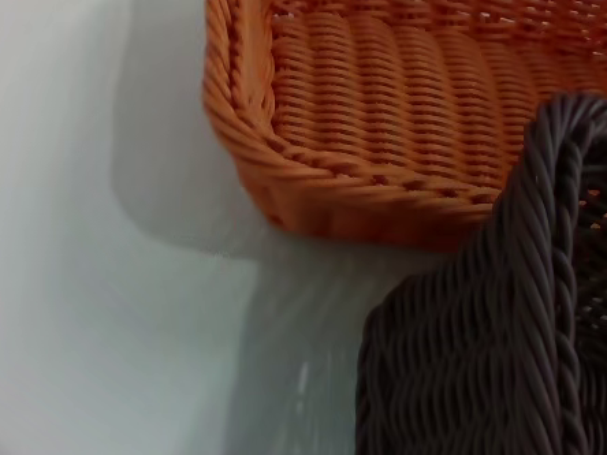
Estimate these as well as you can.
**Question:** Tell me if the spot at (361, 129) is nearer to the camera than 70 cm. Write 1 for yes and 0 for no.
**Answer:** 1

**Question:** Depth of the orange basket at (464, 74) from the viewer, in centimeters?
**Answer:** 41.6 cm, roughly.

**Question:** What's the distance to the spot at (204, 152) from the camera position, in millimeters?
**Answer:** That's 358 mm.

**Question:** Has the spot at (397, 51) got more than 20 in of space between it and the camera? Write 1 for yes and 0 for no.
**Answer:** 0

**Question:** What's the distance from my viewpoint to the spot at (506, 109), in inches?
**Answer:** Depth: 16.1 in.

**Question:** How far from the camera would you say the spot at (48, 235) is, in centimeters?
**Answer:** Roughly 32.2 cm from the viewpoint.

